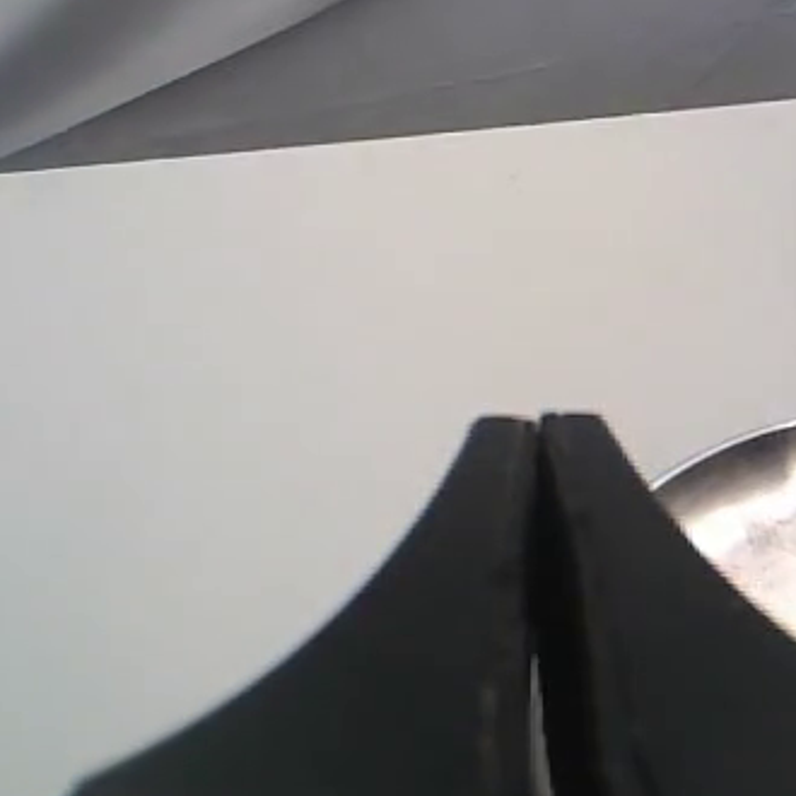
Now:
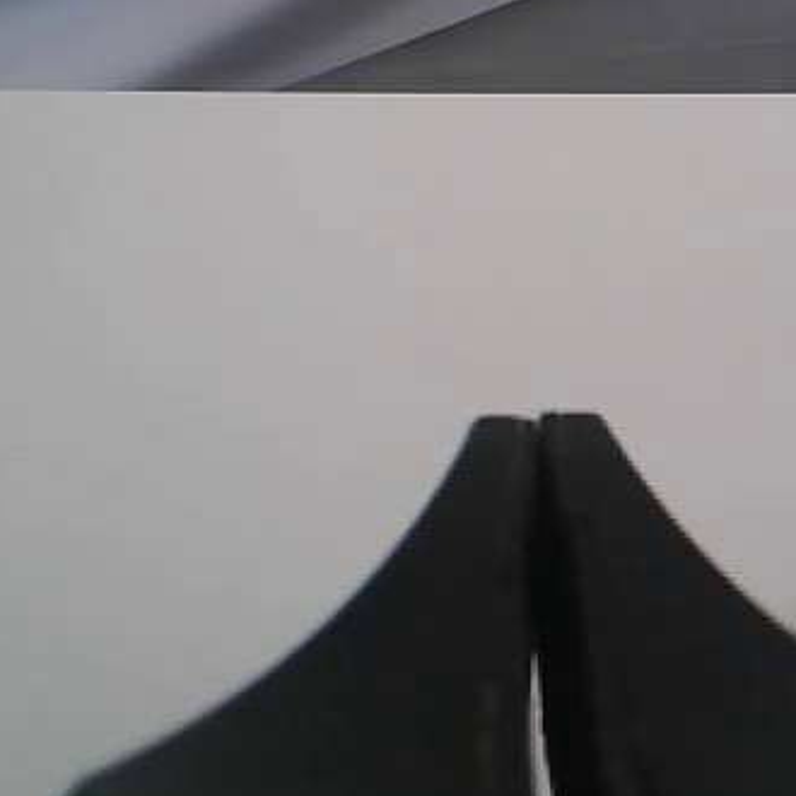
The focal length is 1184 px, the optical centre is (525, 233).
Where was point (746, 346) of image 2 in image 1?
[459, 382]
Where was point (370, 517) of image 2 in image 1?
[73, 622]
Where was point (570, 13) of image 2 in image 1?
[279, 68]
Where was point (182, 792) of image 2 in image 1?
on the gripper
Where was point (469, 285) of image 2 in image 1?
[174, 360]
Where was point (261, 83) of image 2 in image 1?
out of view
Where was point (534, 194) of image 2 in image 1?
[240, 256]
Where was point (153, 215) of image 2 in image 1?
out of view
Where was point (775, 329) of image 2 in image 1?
[486, 362]
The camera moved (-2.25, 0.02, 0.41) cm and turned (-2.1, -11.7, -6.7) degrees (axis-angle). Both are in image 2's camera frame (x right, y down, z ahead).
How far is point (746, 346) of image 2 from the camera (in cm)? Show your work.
Same point in image 1: (459, 382)
Lens distortion: small
With the camera's turn undone = (459, 382) rotated by (2.1, 11.7, 6.7) degrees = (687, 345)
Shift in x = 687 − 746 = -59 px
Pixels from centre = 687 − 525 = 162 px
Depth = (focal length × move right − pixels from centre × move ahead) ÷ shift = (1184 × (-2.25) − 162 × 0.41) ÷ (-59) = (-2664 − 66.42) ÷ (-59) = -2730.42 ÷ (-59) = 46.3 cm
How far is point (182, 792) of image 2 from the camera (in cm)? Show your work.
Same point in image 1: it moves with the camera, so can't triangulate
Depth by eye ≈ 5.5 cm
